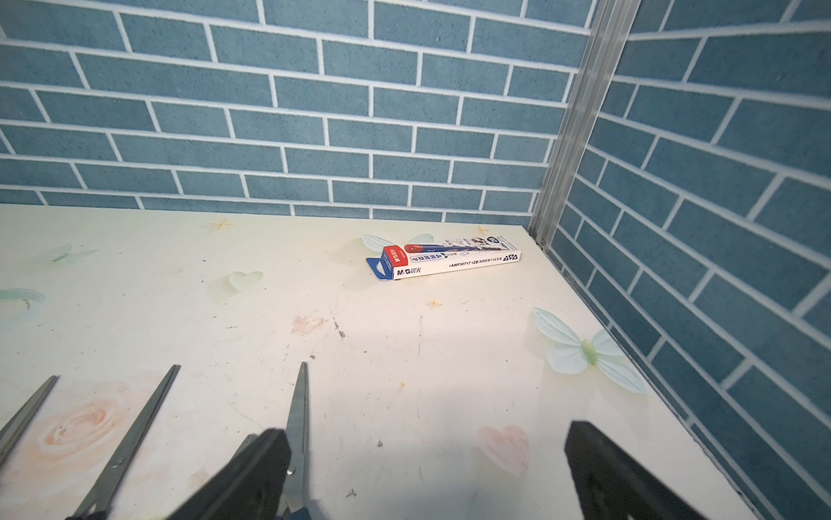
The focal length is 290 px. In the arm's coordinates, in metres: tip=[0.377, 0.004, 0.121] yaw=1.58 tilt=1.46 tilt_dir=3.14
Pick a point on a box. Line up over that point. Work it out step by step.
Box: pixel (411, 261)
Going straight down, the gripper lands: below the picture
Error right in the picture ≈ -0.002 m
Error up in the picture ≈ 0.247 m
Picture right, in the arm's axes = (cos(yaw), sin(yaw)) = (cos(1.58), sin(1.58)) = (-0.009, 1.000)
Picture up, in the arm's axes = (-sin(yaw), cos(yaw)) = (-1.000, -0.009)
Move = error right × picture right + error up × picture up = -0.002 × (-0.009, 1.000) + 0.247 × (-1.000, -0.009) = (-0.247, -0.004) m
Goal = tip + move = (0.377, 0.004) + (-0.247, -0.004) = (0.130, 0.000) m
Length of the move = √((-0.247)² + (-0.004)²) = 0.247 m
Lined up already (within 0.02 m)? 0.247 ≥ 0.02, so no
